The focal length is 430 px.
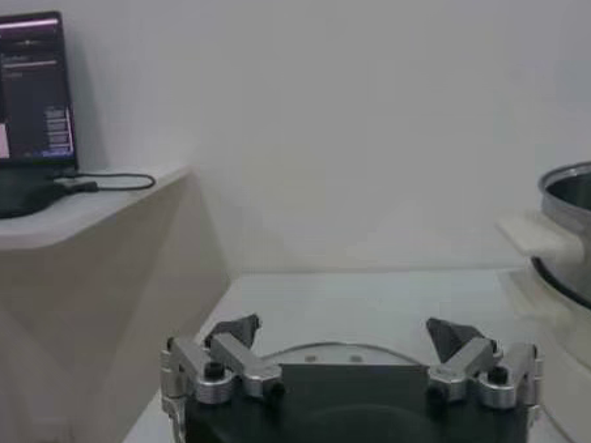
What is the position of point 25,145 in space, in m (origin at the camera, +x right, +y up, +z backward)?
(-0.444, 0.125, -0.740)

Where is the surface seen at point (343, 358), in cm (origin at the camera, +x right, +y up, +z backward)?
(5.9, -16.6, -52.1)

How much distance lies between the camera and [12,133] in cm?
74.0

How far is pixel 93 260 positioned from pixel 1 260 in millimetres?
201

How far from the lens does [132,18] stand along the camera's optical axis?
2.316 feet

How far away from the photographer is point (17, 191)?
516mm

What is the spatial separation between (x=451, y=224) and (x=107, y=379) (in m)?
0.769

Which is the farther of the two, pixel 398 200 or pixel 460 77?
pixel 398 200

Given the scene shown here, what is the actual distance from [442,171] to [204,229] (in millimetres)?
427

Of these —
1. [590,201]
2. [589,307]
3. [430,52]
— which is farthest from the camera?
[430,52]

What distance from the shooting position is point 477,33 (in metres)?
0.626

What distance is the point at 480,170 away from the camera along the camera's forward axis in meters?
0.679

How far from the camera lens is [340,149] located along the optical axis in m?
0.707

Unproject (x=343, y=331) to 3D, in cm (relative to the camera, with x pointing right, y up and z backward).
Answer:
(6.7, -15.0, -58.9)

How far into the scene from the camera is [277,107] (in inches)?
27.77

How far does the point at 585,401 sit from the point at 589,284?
0.362 feet

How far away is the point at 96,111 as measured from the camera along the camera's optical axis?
76.0 centimetres

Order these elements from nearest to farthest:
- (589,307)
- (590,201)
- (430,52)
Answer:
(589,307), (590,201), (430,52)

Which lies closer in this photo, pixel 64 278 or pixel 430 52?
pixel 430 52

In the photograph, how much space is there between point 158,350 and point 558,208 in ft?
2.591

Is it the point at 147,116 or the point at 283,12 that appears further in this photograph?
the point at 147,116

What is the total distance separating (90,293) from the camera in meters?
0.876

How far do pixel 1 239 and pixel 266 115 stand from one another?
0.410 meters
